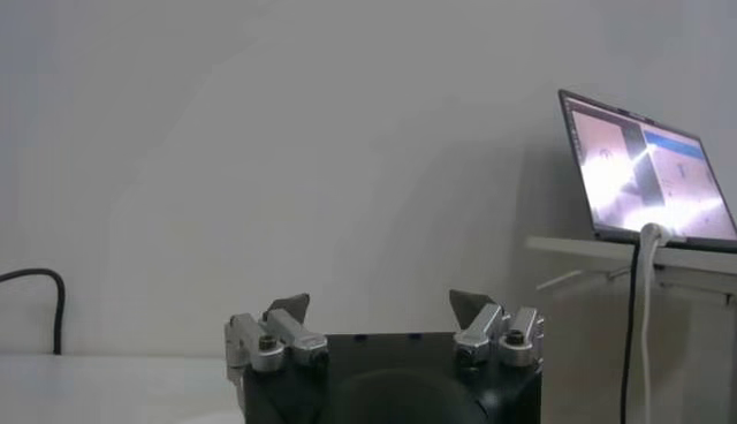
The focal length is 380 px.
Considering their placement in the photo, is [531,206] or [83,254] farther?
[531,206]

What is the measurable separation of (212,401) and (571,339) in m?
0.580

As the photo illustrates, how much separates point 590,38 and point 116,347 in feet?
3.186

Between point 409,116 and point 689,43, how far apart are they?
744 millimetres

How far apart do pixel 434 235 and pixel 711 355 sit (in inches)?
15.14

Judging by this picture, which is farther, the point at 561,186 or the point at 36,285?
the point at 561,186

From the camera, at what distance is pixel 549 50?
2.356 feet

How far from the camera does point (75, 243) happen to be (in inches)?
18.56

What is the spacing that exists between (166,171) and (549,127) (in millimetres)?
663

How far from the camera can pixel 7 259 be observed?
0.450 metres

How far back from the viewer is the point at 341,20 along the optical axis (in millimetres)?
574

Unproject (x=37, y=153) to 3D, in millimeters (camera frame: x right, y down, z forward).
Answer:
(-406, -79, 457)

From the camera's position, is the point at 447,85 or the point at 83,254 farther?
the point at 447,85

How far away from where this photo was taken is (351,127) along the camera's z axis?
587 mm

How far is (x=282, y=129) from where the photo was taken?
552 millimetres

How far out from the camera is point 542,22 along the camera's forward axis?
71.1 cm

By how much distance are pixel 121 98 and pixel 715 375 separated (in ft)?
2.682

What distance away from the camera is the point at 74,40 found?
1.526 feet

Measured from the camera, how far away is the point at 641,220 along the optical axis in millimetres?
600

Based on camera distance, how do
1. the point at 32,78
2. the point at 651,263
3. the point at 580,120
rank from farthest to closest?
1. the point at 580,120
2. the point at 32,78
3. the point at 651,263

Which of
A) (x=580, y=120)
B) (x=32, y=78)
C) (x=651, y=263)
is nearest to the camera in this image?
(x=651, y=263)

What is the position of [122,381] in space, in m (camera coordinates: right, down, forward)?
(-0.275, 0.180, 0.414)

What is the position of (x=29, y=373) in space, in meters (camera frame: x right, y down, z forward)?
(-0.371, 0.168, 0.409)
